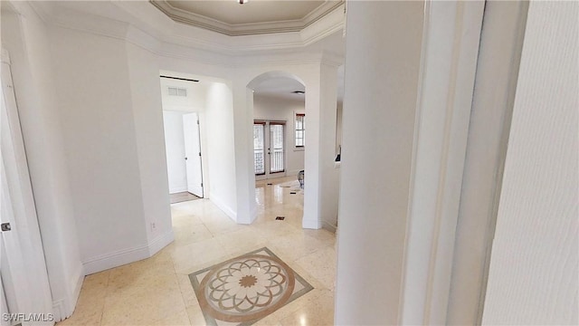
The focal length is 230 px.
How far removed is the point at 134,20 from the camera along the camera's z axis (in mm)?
2221

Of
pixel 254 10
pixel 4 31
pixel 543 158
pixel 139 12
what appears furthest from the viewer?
pixel 254 10

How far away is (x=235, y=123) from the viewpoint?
341 cm

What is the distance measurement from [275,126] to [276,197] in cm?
288

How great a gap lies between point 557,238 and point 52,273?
2.71 meters

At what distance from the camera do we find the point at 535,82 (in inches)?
10.5

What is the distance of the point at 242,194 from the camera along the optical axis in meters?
3.63

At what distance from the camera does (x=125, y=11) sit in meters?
2.06

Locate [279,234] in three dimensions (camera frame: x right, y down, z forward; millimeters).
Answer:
(-149, 1030, 3336)

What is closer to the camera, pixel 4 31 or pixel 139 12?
pixel 4 31

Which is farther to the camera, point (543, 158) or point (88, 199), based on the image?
point (88, 199)

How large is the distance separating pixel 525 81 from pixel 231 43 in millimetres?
3308

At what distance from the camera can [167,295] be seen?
6.95 feet

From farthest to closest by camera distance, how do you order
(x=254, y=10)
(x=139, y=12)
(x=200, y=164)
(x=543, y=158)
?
(x=200, y=164)
(x=254, y=10)
(x=139, y=12)
(x=543, y=158)

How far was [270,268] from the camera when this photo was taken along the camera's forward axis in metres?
2.52

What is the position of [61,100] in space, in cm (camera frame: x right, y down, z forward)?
(-206, -57, 210)

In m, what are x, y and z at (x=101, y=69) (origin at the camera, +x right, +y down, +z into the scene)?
(-1.80, -0.90, 2.23)

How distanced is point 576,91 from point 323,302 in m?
2.21

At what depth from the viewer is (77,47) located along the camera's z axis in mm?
2119

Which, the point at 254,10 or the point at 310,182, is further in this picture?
the point at 310,182

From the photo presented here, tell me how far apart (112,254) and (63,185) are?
90 cm

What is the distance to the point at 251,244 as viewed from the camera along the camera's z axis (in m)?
3.07

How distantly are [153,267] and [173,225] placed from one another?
120 cm
